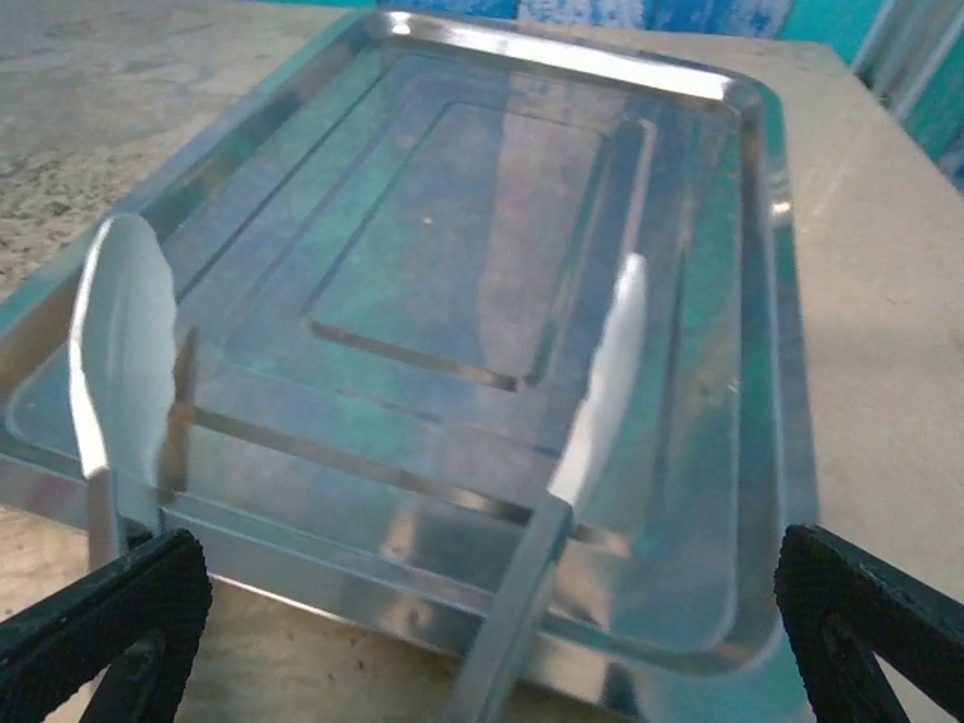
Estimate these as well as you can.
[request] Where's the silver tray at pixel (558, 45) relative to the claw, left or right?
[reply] Right, judging by the image.
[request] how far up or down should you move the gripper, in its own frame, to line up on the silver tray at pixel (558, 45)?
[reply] You'd move 76mm up.
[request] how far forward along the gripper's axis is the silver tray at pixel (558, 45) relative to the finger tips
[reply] About 331mm along the axis.
